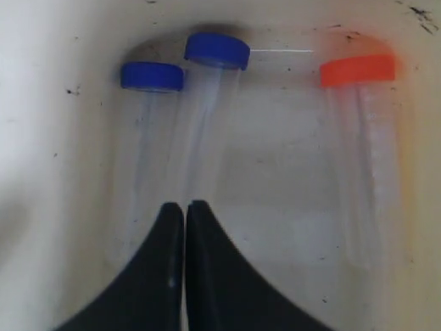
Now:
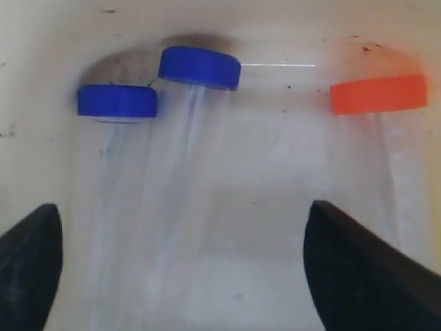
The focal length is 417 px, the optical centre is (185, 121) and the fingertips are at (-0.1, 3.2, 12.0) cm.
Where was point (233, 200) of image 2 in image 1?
[243, 159]
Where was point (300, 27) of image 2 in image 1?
[295, 17]
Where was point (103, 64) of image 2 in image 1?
[141, 48]
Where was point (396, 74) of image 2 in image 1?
[370, 54]
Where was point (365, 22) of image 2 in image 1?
[342, 12]
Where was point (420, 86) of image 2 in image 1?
[389, 63]
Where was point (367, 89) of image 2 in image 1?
[347, 65]
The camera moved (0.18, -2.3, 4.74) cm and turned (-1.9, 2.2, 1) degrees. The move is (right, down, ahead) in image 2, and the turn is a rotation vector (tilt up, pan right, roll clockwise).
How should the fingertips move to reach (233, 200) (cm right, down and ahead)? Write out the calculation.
Match in image 1: (243, 159)
Lens distortion: small
Corrected for the turn = (243, 159) rotated by (1.9, -2.2, -1) degrees = (227, 144)
Parallax in y = 144 − 200 = -56 px
Pixels from centre = 144 − 121 = 23 px
Depth = (focal length × move down − pixels from centre × move ahead) / parallax = (417 × (-2.3) − 23 × 4.74) / (-56) = (-959.1 − 109.02) / (-56) = -1068.12 / (-56) = 19.1 cm
Right of the camera = (x − centre x) × depth / focal length = (233 − 185) × 19.1 / 417 = 2.2 cm
Down from the camera = (y − centre y) × depth / focal length = (200 − 121) × 19.1 / 417 = 3.6 cm
From the fingertips = (right, down, depth) − fingertips = (2.2, 3.6, 19.1) − (-0.1, 3.2, 12.0) = (2.3, 0.4, 7.1) cm
Between the fingers? no
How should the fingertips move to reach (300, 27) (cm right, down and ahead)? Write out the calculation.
Match in image 1: (295, 17)
Lens distortion: small
Corrected for the turn = (295, 17) rotated by (1.9, -2.2, -1) degrees = (277, 1)
Parallax in y = 1 − 27 = -26 px
Pixels from centre = 1 − 121 = -120 px
Depth = (focal length × move down − pixels from centre × move ahead) / parallax = (417 × (-2.3) − (-120) × 4.74) / (-26) = (-959.1 − (-568.8)) / (-26) = -390.3 / (-26) = 15.0 cm
Right of the camera = (x − centre x) × depth / focal length = (300 − 185) × 15.0 / 417 = 4.1 cm
Down from the camera = (y − centre y) × depth / focal length = (27 − 121) × 15.0 / 417 = -3.4 cm
From the fingertips = (right, down, depth) − fingertips = (4.1, -3.4, 15.0) − (-0.1, 3.2, 12.0) = (4.2, -6.6, 3.0) cm
Between the fingers? no
